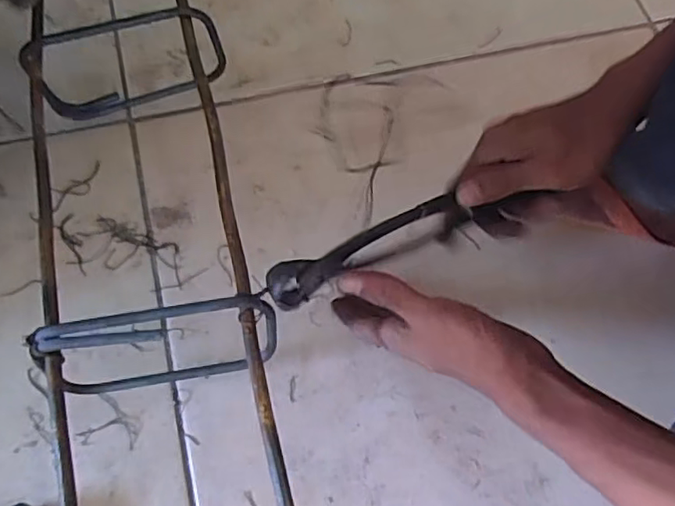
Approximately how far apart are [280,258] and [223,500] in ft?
0.584

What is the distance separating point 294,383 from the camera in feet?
1.437

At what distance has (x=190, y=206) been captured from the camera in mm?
484

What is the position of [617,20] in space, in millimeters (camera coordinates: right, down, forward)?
(271, -225, 591)

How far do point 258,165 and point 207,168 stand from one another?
4.2 centimetres

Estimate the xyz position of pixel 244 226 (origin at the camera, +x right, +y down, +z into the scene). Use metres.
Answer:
(-0.073, -0.021, 0.484)

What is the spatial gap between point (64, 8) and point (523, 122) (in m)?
0.417

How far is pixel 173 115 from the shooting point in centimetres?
51.8

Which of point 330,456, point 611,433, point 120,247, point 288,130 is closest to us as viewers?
point 611,433

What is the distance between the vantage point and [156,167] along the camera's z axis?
50.0 cm

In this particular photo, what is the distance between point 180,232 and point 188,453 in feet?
0.543

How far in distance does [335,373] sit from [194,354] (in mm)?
102

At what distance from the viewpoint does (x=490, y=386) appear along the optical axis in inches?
13.43

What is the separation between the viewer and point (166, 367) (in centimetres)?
44.0

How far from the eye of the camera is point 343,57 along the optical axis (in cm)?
55.4

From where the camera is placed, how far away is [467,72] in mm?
558

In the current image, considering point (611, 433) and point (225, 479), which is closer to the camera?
point (611, 433)

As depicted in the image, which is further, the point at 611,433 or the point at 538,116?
the point at 538,116

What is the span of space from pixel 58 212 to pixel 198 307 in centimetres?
19.1

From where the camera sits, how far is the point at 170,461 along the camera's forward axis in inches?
16.25

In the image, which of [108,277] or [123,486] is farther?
[108,277]

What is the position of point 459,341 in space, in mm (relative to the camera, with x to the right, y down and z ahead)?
(68, 49, 338)

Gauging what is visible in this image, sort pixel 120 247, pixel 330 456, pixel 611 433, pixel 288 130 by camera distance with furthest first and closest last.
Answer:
1. pixel 288 130
2. pixel 120 247
3. pixel 330 456
4. pixel 611 433
